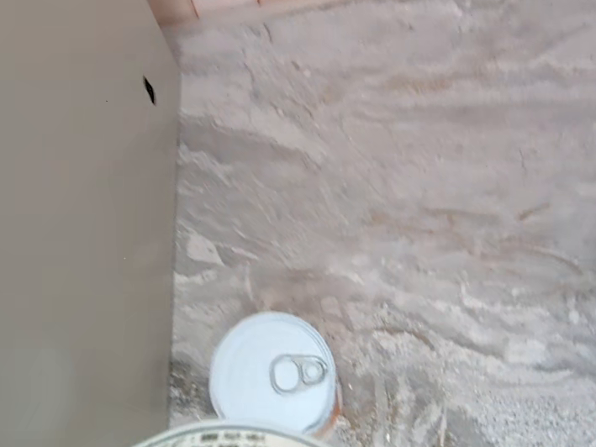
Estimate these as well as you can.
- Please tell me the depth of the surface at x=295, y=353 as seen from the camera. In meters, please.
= 0.334
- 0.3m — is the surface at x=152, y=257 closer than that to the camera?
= no
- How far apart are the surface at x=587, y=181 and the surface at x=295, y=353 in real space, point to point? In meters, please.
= 0.238
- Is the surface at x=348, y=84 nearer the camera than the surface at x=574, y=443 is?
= no
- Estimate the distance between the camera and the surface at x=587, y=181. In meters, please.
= 0.422
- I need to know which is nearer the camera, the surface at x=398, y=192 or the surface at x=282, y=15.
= surface at x=398, y=192
